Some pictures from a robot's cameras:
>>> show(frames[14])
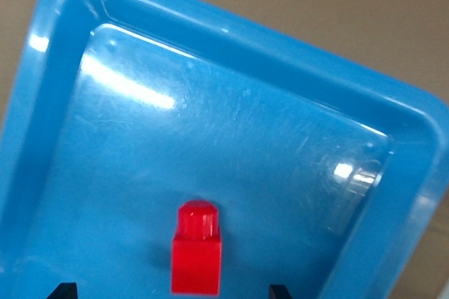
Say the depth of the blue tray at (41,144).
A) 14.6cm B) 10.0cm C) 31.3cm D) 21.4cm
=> D) 21.4cm
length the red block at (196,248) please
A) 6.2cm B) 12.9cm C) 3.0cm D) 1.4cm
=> A) 6.2cm
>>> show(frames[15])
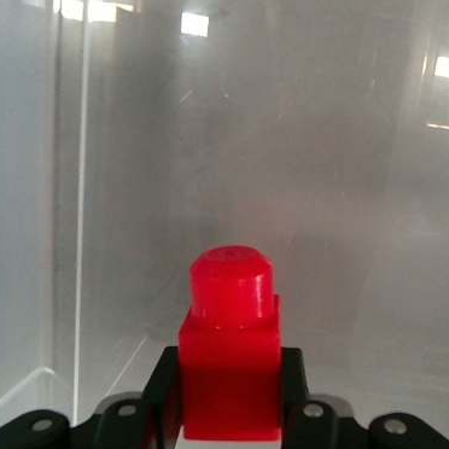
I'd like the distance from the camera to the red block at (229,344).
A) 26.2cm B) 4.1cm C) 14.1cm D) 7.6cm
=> C) 14.1cm
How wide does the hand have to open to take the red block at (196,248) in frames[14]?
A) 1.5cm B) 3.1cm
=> B) 3.1cm
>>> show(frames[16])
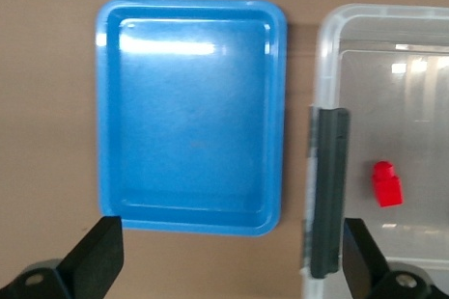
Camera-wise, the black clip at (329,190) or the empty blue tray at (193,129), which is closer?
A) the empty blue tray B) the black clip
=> B) the black clip
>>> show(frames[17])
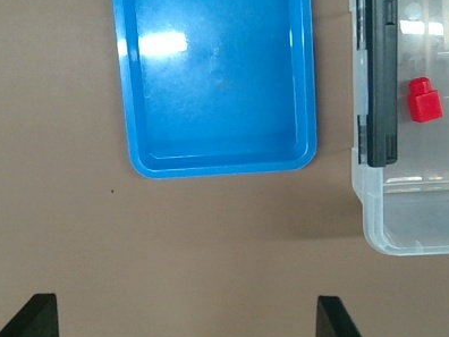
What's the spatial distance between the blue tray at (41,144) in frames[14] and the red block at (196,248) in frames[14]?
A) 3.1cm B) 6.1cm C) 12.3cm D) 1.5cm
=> C) 12.3cm
